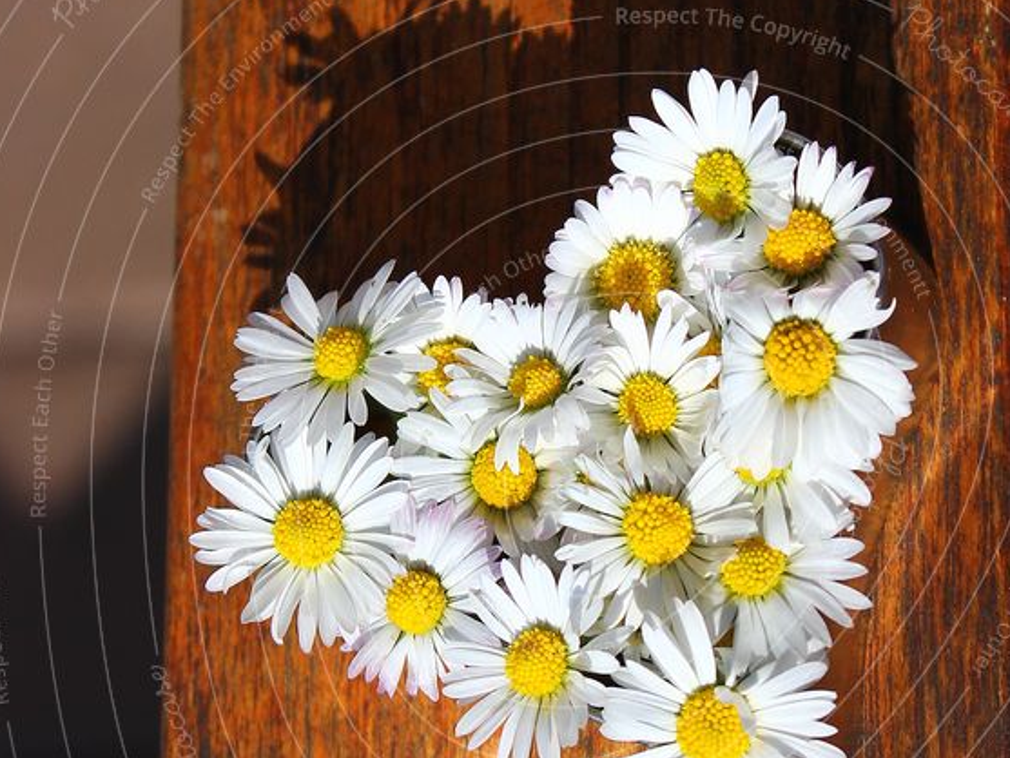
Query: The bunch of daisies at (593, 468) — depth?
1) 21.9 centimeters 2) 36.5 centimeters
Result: 1
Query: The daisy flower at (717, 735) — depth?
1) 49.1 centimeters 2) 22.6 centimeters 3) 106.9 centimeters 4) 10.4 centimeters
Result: 2
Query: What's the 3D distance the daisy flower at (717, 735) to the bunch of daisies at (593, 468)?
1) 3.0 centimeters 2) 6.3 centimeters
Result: 1
